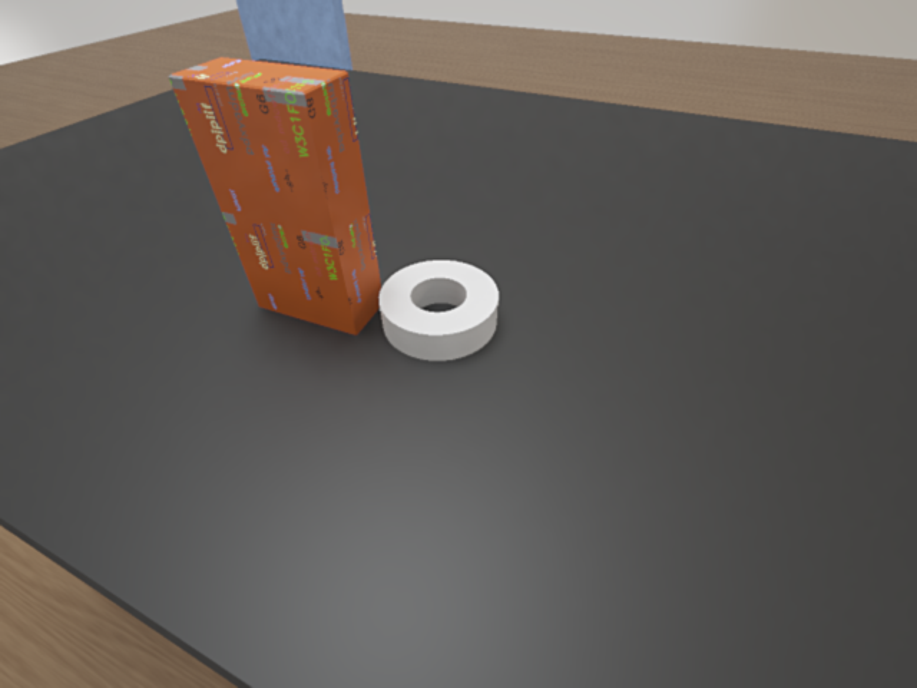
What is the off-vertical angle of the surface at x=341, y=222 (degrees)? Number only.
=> 0
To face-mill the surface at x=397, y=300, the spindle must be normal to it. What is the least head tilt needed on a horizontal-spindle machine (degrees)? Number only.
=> 90
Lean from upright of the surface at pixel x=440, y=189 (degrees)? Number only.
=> 90
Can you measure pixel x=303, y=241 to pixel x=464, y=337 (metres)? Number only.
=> 0.094
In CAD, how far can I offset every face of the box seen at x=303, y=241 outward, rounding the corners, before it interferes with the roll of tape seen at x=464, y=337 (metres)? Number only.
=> 0.005
